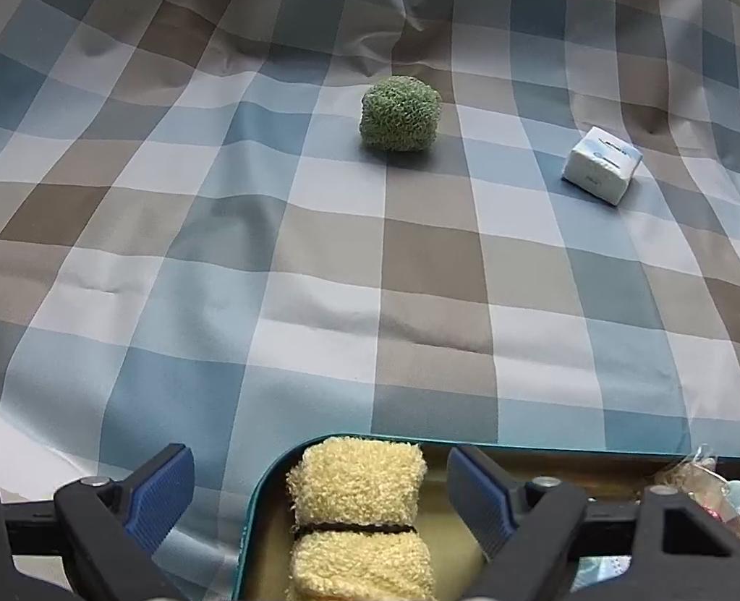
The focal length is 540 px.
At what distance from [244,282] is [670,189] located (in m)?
0.394

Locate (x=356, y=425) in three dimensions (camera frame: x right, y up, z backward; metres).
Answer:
(-0.006, -0.058, -0.245)

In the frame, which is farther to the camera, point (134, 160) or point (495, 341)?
point (134, 160)

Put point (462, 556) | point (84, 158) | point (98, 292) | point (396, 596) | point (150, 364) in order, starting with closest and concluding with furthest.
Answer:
1. point (396, 596)
2. point (462, 556)
3. point (150, 364)
4. point (98, 292)
5. point (84, 158)

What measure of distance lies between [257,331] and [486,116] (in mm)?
324

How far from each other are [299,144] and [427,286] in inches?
6.44

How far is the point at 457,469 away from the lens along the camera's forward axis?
0.437 feet

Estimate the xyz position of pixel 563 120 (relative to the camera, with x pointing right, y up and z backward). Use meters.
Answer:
(0.197, 0.181, -0.497)

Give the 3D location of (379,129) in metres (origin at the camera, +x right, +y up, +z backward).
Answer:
(0.008, 0.126, -0.383)

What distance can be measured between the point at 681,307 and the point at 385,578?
0.951ft

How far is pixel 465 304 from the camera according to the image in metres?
0.304

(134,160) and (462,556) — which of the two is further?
(134,160)

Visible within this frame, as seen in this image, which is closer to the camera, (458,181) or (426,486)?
(426,486)

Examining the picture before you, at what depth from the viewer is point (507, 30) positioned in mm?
521

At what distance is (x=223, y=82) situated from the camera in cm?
45.6

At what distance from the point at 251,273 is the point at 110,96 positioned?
265 millimetres

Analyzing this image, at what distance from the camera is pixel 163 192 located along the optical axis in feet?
1.112

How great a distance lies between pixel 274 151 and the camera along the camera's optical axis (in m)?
0.382

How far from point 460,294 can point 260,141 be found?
0.194 metres

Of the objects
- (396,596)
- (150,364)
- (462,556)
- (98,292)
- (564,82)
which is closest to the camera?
(396,596)

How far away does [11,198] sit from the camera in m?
0.318

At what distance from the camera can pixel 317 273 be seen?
0.304 meters

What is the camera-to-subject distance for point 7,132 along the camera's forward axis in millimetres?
365
